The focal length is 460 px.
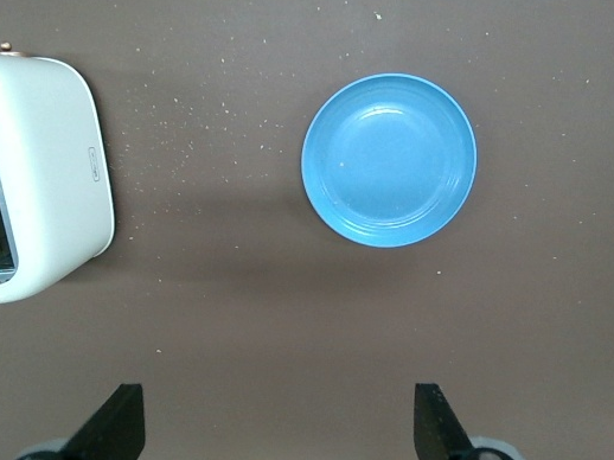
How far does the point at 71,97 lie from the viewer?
464 mm

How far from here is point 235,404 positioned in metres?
0.635

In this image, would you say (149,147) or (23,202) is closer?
(23,202)

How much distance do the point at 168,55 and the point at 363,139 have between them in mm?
238

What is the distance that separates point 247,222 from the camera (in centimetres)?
56.2

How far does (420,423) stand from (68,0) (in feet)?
1.812

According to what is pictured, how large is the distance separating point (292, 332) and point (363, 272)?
0.123 meters

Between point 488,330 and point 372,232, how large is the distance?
0.211 meters

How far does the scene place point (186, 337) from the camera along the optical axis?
0.605m

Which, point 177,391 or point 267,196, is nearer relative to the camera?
point 267,196

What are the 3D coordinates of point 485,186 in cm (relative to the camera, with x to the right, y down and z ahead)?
(21.4, -5.2, 54.8)

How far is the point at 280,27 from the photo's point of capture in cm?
49.9

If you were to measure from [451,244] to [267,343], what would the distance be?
0.268 metres

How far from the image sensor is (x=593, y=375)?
620 mm

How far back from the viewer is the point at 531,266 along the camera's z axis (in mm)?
576

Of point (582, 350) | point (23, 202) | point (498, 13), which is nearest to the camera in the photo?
point (23, 202)

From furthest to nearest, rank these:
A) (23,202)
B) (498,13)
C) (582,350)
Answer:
(582,350)
(498,13)
(23,202)

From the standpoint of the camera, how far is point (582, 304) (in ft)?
1.936

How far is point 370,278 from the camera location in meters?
0.582

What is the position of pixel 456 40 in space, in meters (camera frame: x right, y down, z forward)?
(0.167, -0.210, 0.502)

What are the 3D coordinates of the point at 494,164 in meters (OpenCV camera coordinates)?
(0.223, -0.078, 0.540)

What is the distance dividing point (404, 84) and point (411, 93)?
13 mm

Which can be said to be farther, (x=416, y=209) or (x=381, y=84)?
(x=416, y=209)
